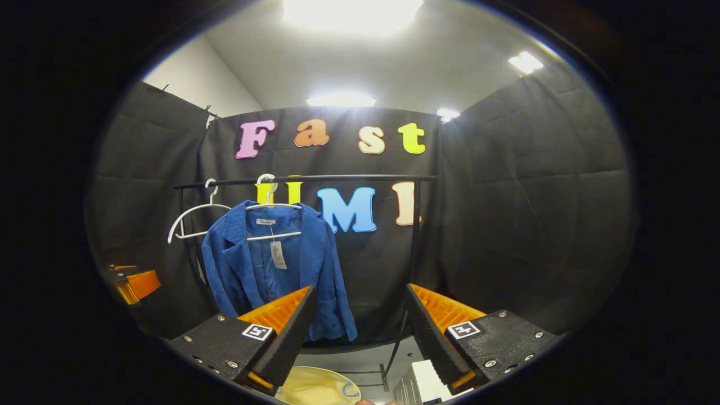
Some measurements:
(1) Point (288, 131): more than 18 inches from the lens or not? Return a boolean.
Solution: True
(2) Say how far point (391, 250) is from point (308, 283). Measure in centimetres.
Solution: Approx. 69.5 centimetres.
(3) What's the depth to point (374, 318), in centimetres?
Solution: Approx. 100.7 centimetres.
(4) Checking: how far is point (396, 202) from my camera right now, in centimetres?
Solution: Approx. 108.7 centimetres.
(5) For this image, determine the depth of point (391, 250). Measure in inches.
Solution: Approx. 41.7 inches.
